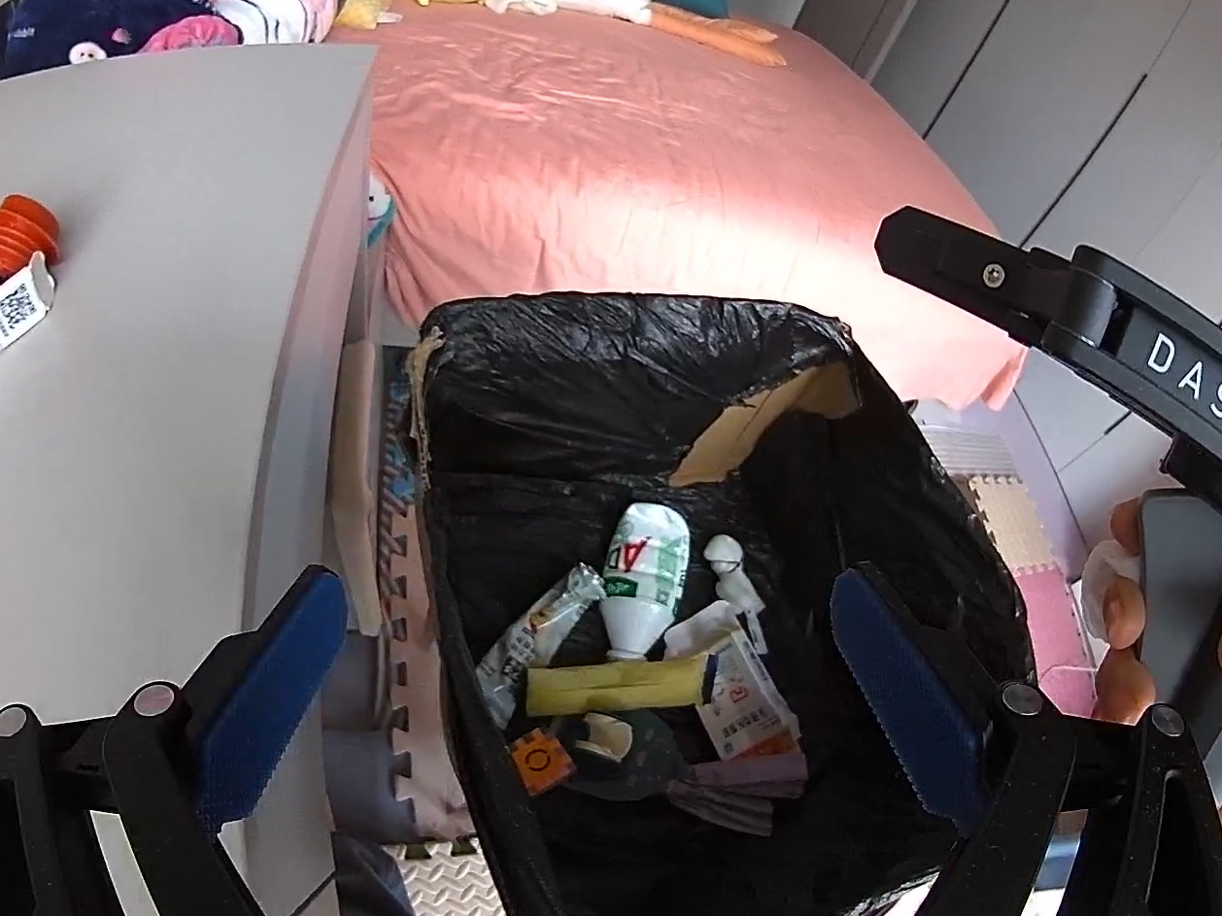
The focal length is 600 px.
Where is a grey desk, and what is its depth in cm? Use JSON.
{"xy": [103, 480], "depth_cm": 14.5}
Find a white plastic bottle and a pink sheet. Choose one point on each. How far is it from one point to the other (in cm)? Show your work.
White plastic bottle: pixel (644, 577), depth ≈ 46.1 cm
Pink sheet: pixel (639, 169), depth ≈ 89.2 cm
Offset in the image plane ≈ 52.1 cm
Depth offset = 89.2 − 46.1 = 43.1 cm
Straight-line distance = √(offset in the image plane² + depth offset²) = √(52.1² + 43.1²) = 67.6 cm
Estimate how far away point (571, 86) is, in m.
1.01
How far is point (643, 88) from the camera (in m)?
1.09
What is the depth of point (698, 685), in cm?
41.8
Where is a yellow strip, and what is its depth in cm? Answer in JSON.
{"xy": [618, 679], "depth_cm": 41.0}
